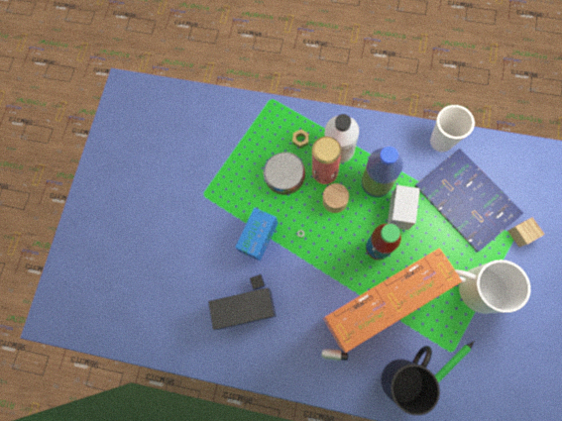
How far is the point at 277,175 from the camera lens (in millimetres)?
917

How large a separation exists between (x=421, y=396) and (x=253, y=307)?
33.9 cm

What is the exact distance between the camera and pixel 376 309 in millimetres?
704

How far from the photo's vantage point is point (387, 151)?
0.781 m

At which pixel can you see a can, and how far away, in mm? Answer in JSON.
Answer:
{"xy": [284, 173], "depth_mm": 917}

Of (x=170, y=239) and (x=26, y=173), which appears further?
(x=26, y=173)

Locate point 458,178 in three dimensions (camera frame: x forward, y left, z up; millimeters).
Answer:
(914, -361, 64)

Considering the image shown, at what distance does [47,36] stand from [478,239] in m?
1.914

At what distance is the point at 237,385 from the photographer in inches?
33.81

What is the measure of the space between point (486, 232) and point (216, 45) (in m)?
1.397

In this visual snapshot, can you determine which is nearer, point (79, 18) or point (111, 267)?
point (111, 267)

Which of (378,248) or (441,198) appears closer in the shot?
(378,248)

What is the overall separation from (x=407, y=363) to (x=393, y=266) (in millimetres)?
193

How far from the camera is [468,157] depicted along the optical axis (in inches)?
36.36

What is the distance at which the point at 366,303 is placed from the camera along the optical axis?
0.707 m

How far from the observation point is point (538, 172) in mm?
917

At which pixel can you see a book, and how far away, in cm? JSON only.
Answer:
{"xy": [469, 200], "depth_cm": 90.2}

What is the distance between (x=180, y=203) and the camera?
95.4cm

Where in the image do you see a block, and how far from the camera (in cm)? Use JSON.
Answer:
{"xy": [242, 308], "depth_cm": 83.2}

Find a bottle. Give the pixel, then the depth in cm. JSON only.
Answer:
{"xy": [343, 134], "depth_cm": 84.3}

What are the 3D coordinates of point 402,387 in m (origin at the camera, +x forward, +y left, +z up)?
(0.834, -0.224, -0.326)
